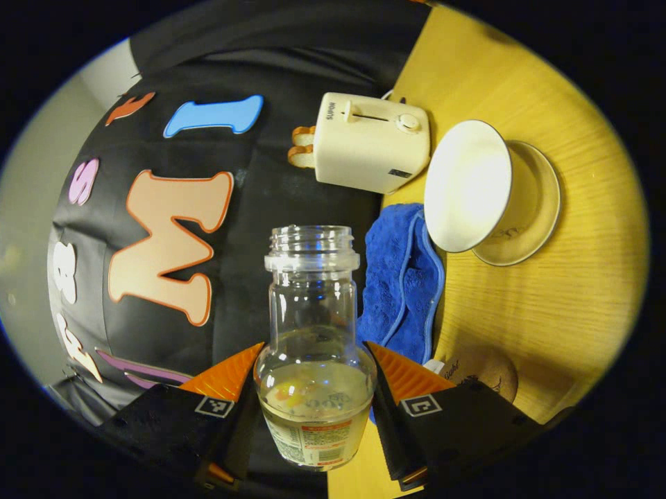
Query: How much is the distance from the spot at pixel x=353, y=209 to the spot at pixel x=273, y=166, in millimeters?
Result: around 214 millimeters
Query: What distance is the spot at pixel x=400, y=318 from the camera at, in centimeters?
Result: around 22.4 centimeters
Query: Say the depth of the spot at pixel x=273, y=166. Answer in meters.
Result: around 0.461 meters
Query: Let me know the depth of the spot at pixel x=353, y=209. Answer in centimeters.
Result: around 47.7 centimeters
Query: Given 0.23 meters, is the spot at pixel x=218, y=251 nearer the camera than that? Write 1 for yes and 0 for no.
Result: 0
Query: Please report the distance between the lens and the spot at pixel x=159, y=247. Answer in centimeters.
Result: around 39.4 centimeters
